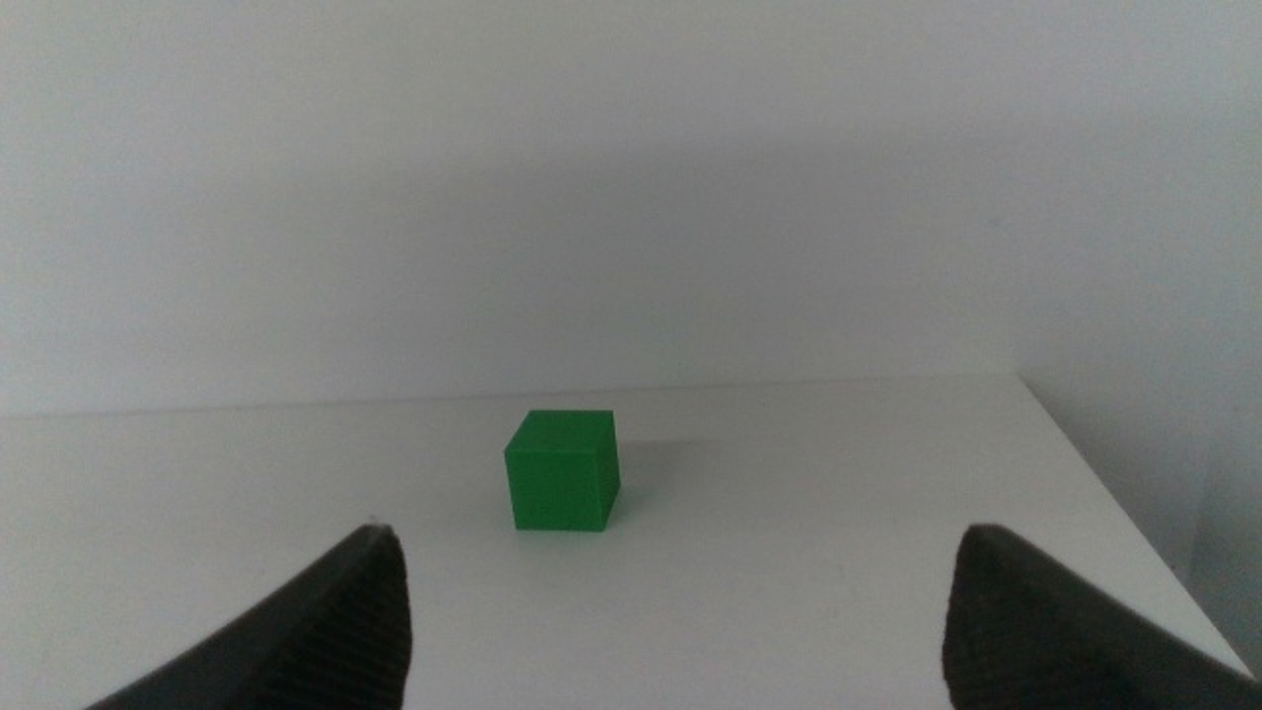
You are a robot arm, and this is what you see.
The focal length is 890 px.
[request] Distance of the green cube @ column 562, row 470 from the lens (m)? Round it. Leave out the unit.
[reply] 0.48
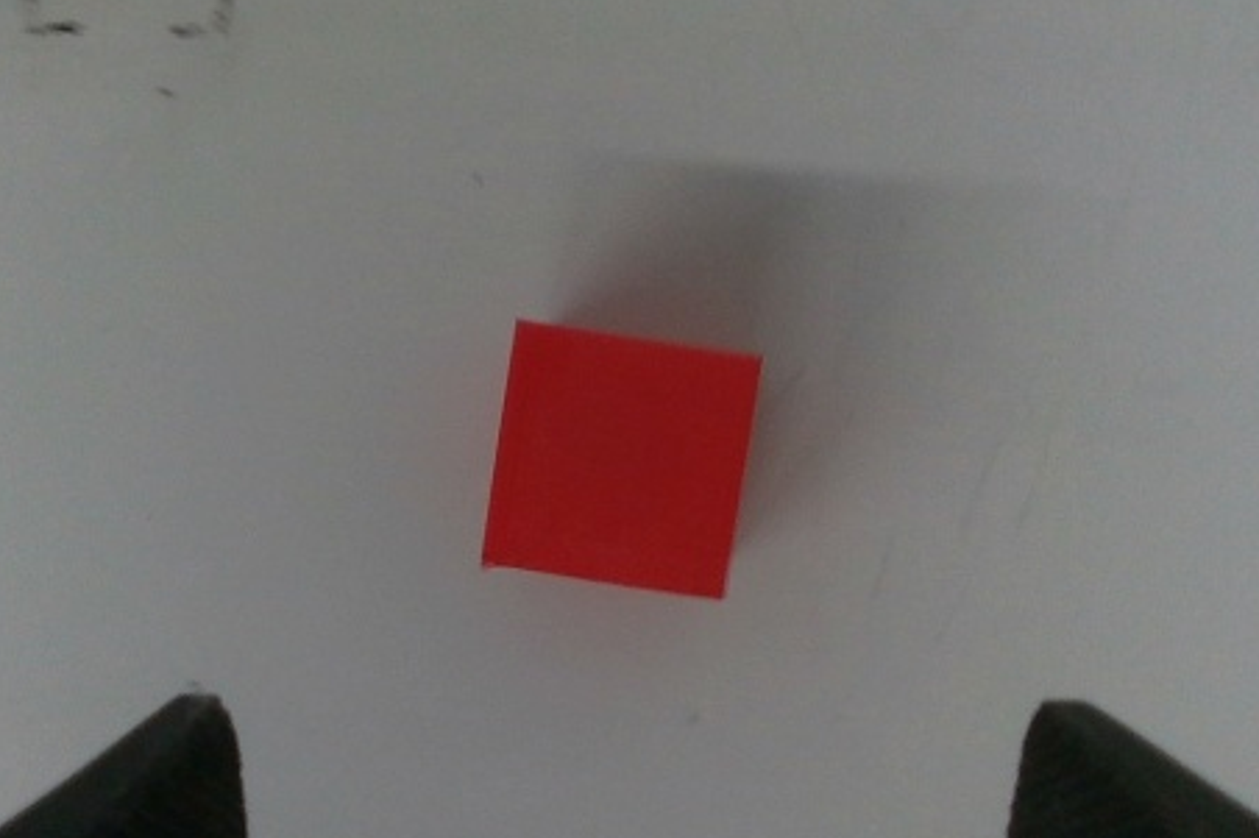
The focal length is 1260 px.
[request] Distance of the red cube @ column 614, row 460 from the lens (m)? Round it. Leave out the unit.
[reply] 0.25
